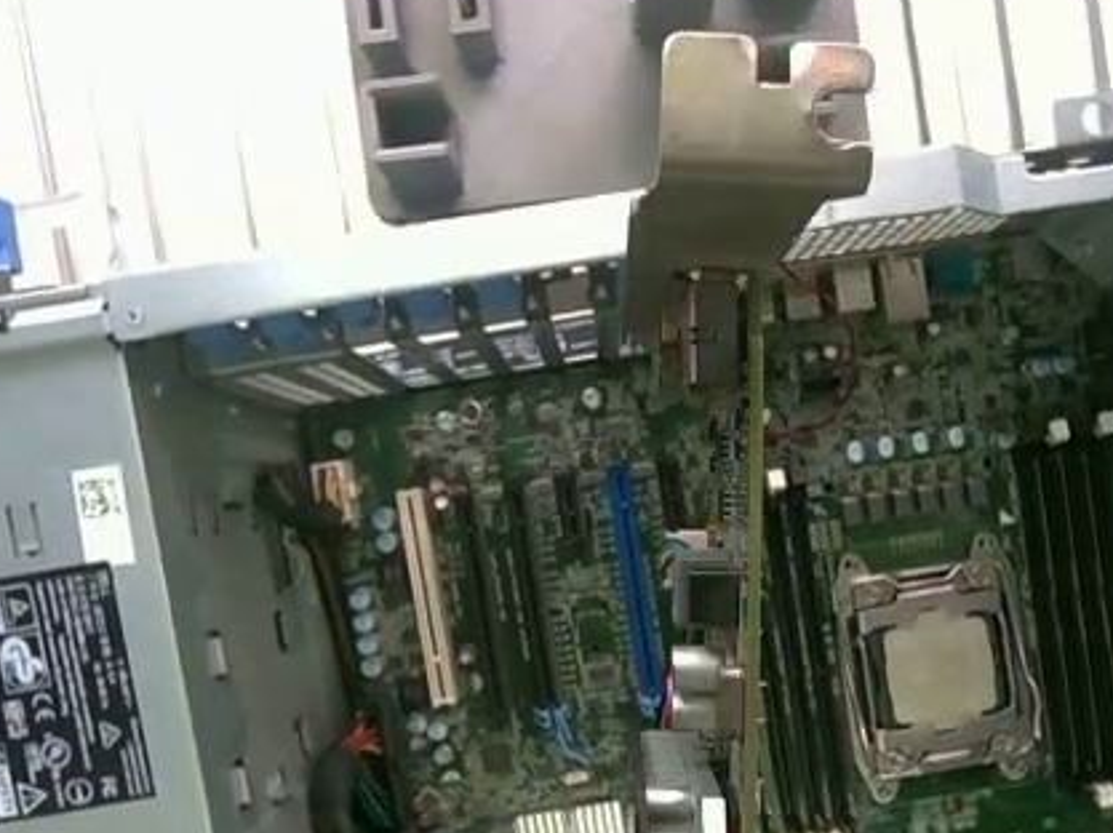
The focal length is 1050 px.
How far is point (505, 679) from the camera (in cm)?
42.5
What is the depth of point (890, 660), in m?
0.422
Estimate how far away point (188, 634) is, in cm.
28.6
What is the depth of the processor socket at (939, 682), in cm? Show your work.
True size ~ 8.2 cm
Endpoints: (920, 569), (953, 766)
Size in the image = sqrt((953 - 920)**2 + (766 - 569)**2) = 200 px
Depth = focal length * true size / size in the image = 1050 * 8.2 / 200 = 43.0 cm
